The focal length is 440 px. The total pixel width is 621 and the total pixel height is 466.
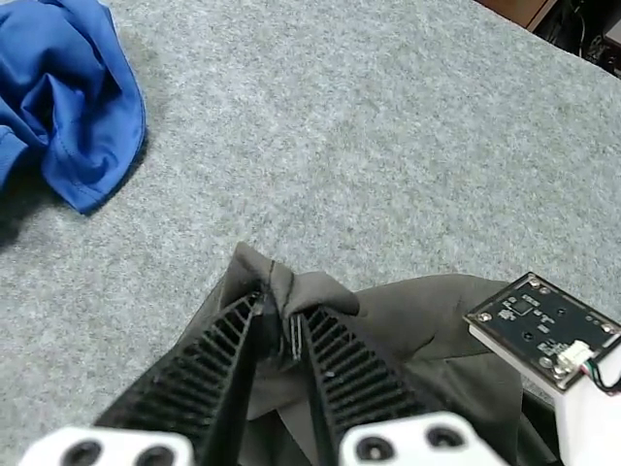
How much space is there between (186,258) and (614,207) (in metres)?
0.320

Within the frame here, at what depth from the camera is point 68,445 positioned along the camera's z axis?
70 mm

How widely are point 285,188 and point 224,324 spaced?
0.206 meters

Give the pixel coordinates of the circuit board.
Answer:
[539, 325]

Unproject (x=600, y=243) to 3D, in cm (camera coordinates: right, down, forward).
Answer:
(22.0, 1.1, 32.2)

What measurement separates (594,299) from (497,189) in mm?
99

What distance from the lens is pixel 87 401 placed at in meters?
0.245

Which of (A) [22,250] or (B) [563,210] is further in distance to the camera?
(B) [563,210]

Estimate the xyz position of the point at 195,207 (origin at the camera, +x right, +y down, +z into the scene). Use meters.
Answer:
(-0.070, -0.014, 0.299)

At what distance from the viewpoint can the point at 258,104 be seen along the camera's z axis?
34.0cm

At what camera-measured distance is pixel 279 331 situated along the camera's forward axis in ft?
0.419

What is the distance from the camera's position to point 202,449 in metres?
0.075

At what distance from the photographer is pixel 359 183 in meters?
0.321

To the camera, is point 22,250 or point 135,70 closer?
point 22,250

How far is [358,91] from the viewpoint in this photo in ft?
1.170

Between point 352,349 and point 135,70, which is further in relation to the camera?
point 135,70

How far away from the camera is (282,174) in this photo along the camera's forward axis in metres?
0.317

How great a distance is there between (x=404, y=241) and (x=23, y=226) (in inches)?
9.81
